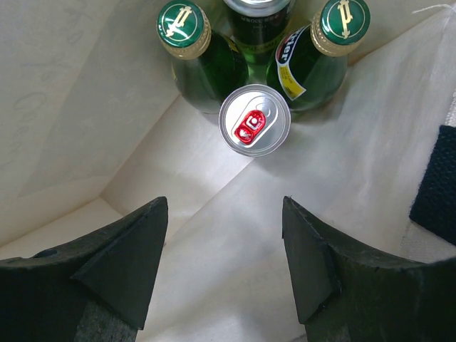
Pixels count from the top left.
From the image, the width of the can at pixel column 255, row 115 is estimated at 2.0 inches.
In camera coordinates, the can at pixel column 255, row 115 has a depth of 7.9 inches.
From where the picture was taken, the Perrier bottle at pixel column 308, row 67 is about 7.5 inches away.
